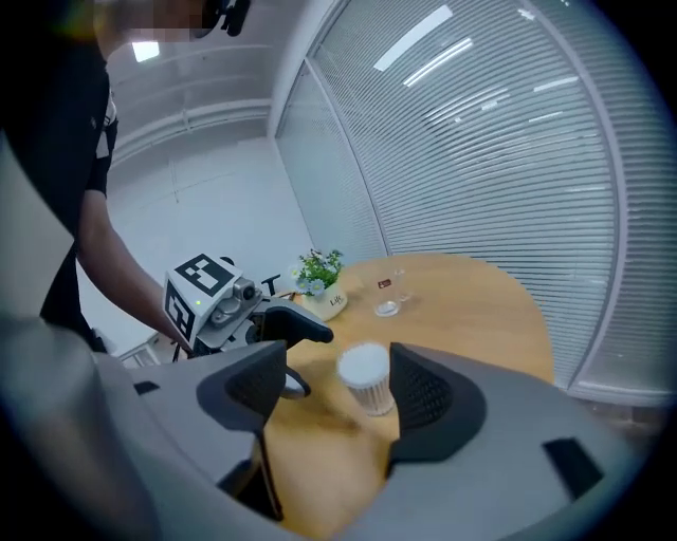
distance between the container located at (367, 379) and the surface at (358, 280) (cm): 51
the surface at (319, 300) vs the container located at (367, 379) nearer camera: container located at (367, 379)
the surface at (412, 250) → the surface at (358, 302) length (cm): 54
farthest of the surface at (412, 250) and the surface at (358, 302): surface at (412, 250)
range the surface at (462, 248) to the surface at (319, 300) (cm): 63
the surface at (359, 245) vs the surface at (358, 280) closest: surface at (358, 280)
